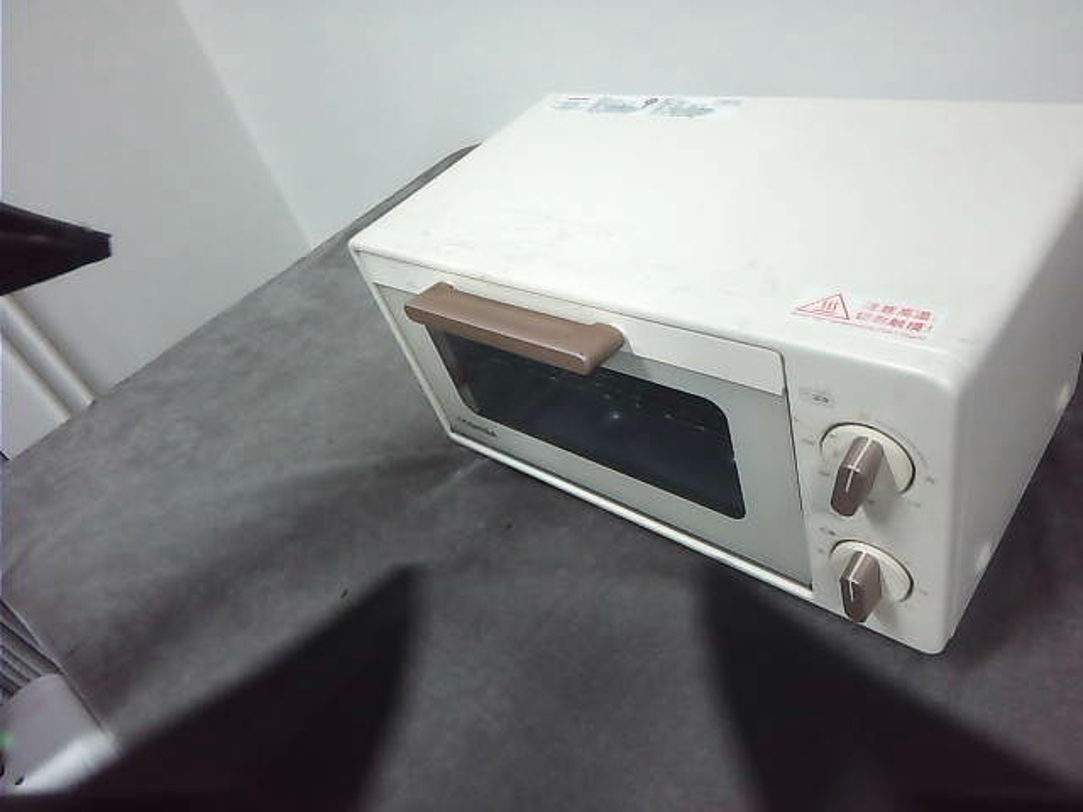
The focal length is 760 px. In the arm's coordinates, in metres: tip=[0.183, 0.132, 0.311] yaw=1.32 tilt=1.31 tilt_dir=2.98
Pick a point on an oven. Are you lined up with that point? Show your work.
Oven: pixel (762, 203)
Where the gripper would land if lowered vertically: below the image
Gap right in the image ≈ 0.081 m
Gap up in the image ≈ 0.274 m
Image right, in the arm's axes = (cos(yaw), sin(yaw)) = (cos(1.32), sin(1.32)) = (0.248, 0.969)
Image up, in the arm's axes = (-sin(yaw), cos(yaw)) = (-0.969, 0.248)
Move = gap right × image right + gap up × image up = 0.081 × (0.248, 0.969) + 0.274 × (-0.969, 0.248) = (-0.245, 0.146) m
New position = tip + move = (0.183, 0.132) + (-0.245, 0.146) = (-0.062, 0.278) m
Length of the move = √((-0.245)² + 0.146²) = 0.285 m
Lined up (within 0.02 m)? 0.285 ≥ 0.02, so no
